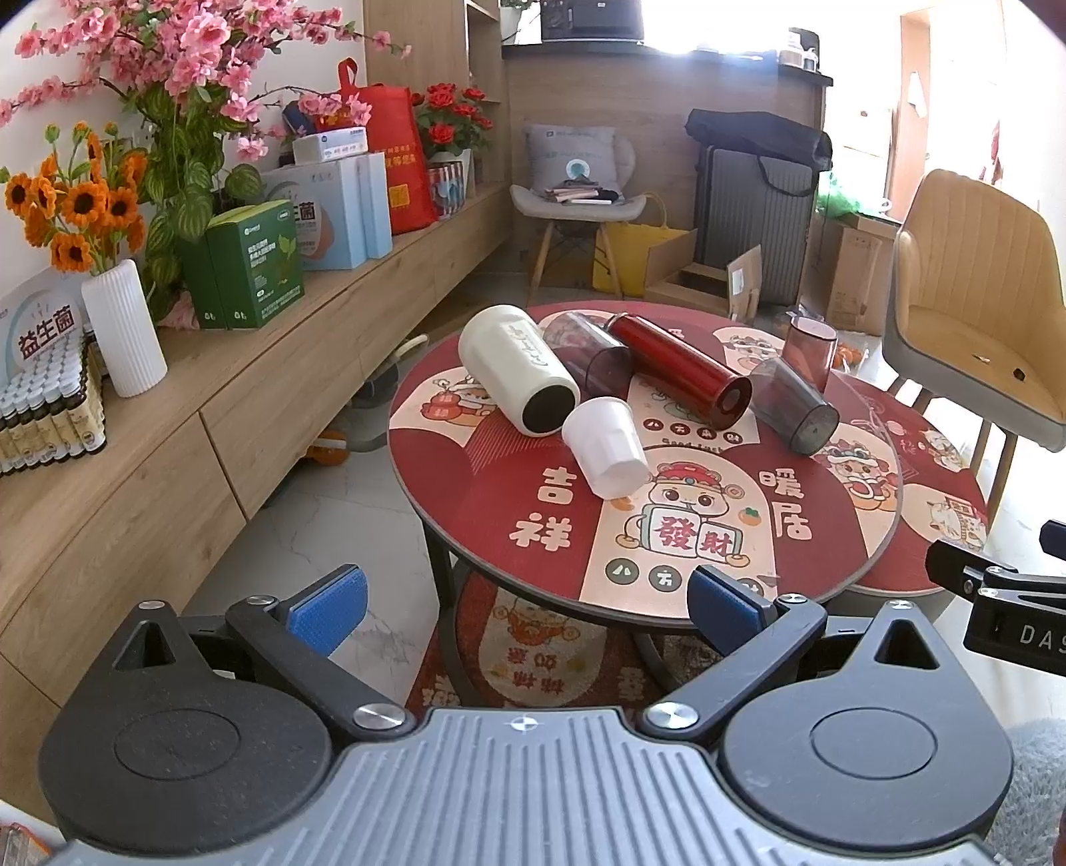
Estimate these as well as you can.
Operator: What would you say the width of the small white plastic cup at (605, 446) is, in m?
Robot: Around 0.055 m across.
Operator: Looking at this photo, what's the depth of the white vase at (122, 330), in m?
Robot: Its depth is about 0.523 m.
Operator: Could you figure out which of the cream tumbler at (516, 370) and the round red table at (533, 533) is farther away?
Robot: Looks like the cream tumbler.
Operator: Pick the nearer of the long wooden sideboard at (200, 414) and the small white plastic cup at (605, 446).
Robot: The small white plastic cup, I think.
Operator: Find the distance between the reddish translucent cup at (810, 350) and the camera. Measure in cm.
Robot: Somewhere near 50.3 cm.
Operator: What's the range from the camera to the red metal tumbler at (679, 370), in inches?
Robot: The depth is 19.7 in.
